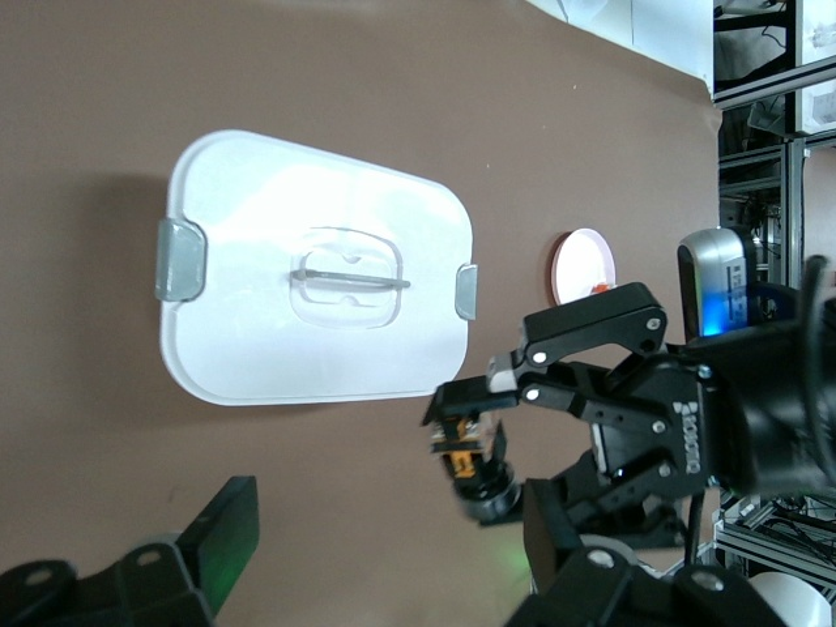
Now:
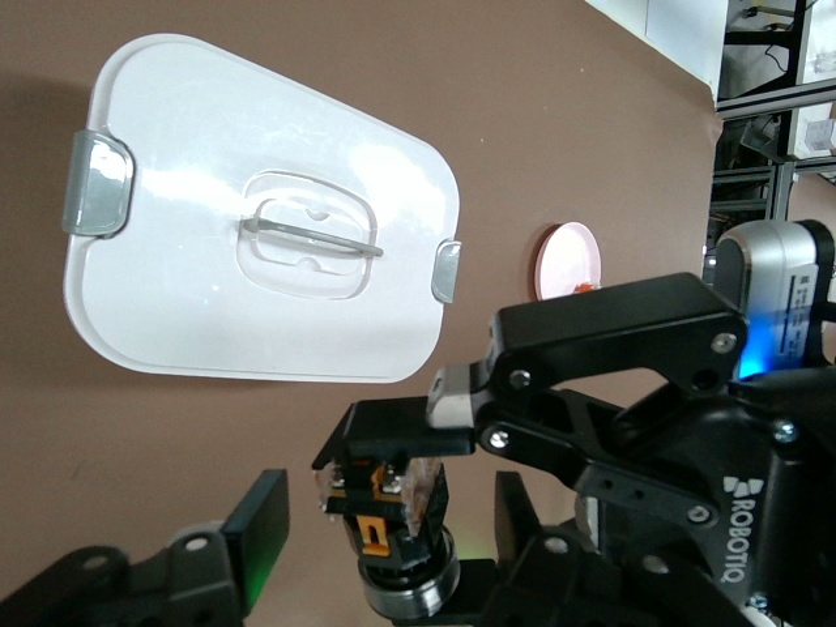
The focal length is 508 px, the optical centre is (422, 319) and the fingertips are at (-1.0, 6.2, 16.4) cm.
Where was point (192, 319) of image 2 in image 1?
[260, 358]
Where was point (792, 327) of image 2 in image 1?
[735, 301]
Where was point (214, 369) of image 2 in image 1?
[281, 397]
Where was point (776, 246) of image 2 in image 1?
[713, 248]
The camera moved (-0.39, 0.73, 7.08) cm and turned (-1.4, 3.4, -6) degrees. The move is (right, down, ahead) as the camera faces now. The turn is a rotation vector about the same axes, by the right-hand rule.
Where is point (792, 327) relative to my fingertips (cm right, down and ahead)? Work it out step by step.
In image 1: (735, 301)
Lens distortion: small
With the camera's turn undone = (735, 301) rotated by (1.4, -3.4, 6) degrees = (696, 320)
Disparity in x = 696 - 792 = -96 px
Pixels from centre = 696 - 422 = 274 px
Depth = (focal length * move right - pixels from centre * move ahead) / disparity = (508 * (-0.39) - 274 * 7.08) / (-96) = (-198.12 - 1939.92) / (-96) = -2138.04 / (-96) = 22.3 cm
Right of the camera ~ 16.5 cm
Down from the camera ~ 0.4 cm
Offset = (right, down, depth) - fingertips = (16.5, 0.4, 22.3) - (-1.0, 6.2, 16.4) = (17.5, -5.8, 5.9) cm
Between the fingers? no
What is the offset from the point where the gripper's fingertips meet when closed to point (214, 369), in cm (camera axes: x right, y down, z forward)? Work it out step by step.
In image 1: (281, 397)
Lens distortion: small
With the camera's turn undone = (281, 397) rotated by (1.4, -3.4, 6) degrees = (242, 369)
Disparity in x = 242 - 214 = 28 px
Pixels from centre = 242 - 422 = -180 px
Depth = (focal length * move right - pixels from centre * move ahead) / disparity = (508 * (-0.39) - (-180) * 7.08) / 28 = (-198.12 - (-1274.4)) / 28 = 1076.28 / 28 = 38.4 cm
Right of the camera = (x - centre x) * depth / focal length = (214 - 422) * 38.4 / 508 = -15.7 cm
Down from the camera = (y - centre y) * depth / focal length = (369 - 319) * 38.4 / 508 = 3.8 cm
Offset = (right, down, depth) - fingertips = (-15.7, 3.8, 38.4) - (-1.0, 6.2, 16.4) = (-14.7, -2.4, 22.0) cm
Between the fingers? no
